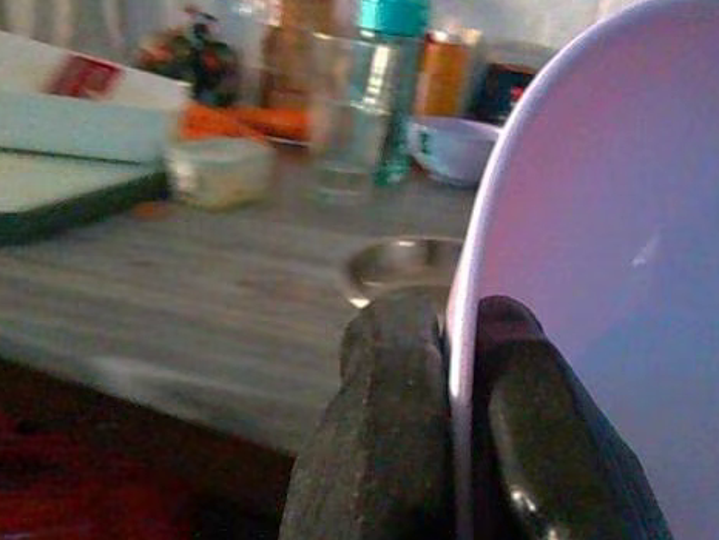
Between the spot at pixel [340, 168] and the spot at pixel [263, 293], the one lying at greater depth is the spot at pixel [340, 168].
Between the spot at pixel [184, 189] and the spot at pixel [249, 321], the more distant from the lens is the spot at pixel [184, 189].
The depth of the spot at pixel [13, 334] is 321 millimetres.
